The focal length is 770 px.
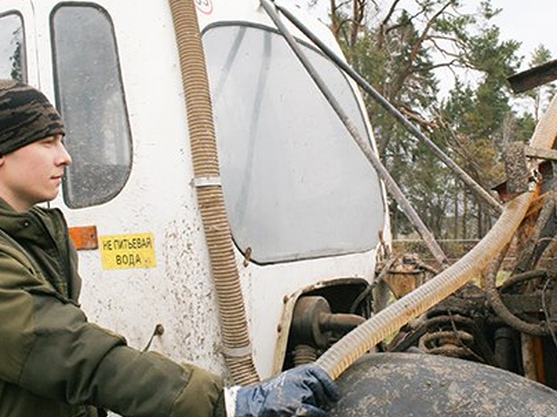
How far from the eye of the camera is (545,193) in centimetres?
237

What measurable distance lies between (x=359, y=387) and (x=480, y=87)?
84.6 feet

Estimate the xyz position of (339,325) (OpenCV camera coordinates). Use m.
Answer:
(0.22, 0.41, 2.68)

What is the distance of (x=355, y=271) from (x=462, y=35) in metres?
23.8

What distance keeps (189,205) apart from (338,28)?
24619 millimetres

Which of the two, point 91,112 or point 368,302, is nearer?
point 91,112

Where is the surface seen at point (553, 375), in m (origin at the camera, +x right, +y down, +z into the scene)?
(0.87, 0.53, 2.36)

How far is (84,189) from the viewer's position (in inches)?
106

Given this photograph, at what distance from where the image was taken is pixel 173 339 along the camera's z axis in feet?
8.28

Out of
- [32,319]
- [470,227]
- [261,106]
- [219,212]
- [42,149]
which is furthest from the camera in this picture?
[470,227]

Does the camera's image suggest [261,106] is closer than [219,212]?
No

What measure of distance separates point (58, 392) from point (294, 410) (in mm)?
508

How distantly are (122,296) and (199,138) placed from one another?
60 cm

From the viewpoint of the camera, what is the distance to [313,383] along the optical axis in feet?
5.76

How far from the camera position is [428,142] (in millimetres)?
3169

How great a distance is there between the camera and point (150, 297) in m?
2.55

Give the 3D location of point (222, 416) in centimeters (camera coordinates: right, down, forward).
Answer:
(-12, 46, 170)

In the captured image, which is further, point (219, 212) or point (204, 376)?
point (219, 212)

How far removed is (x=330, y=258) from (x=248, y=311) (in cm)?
59

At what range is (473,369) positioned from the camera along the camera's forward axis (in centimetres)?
189

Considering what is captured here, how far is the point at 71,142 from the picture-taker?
273 cm

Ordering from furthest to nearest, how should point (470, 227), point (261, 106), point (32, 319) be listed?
point (470, 227) > point (261, 106) > point (32, 319)

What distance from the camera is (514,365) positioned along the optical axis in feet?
7.89
